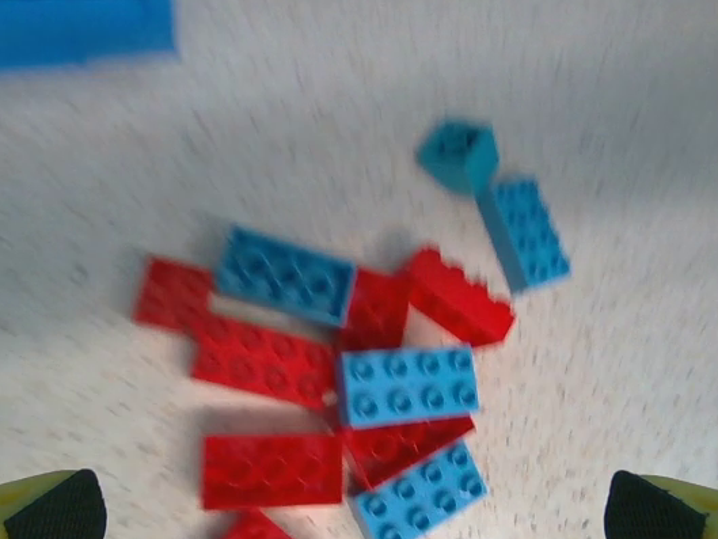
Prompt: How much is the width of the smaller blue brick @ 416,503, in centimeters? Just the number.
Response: 2.8

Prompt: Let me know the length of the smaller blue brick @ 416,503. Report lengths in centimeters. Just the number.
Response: 6.5

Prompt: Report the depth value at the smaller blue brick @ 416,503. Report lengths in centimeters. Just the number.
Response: 25.4

